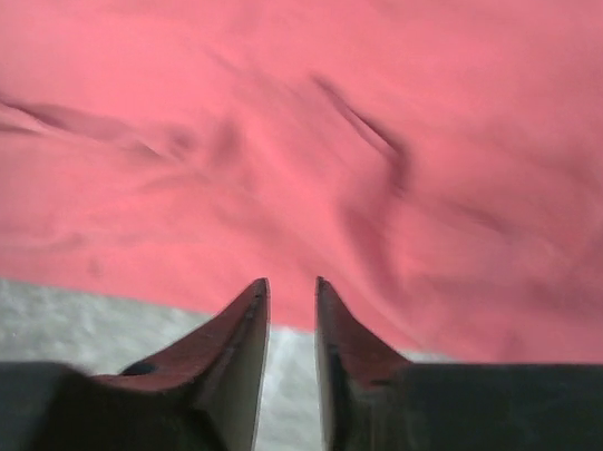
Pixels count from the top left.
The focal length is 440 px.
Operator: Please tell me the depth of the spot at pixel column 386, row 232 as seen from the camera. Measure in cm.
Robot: about 23.5 cm
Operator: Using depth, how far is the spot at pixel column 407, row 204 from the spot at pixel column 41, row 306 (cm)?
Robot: about 31.2 cm
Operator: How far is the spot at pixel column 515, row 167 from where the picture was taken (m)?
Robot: about 0.206 m
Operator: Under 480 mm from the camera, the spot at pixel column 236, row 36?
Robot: yes
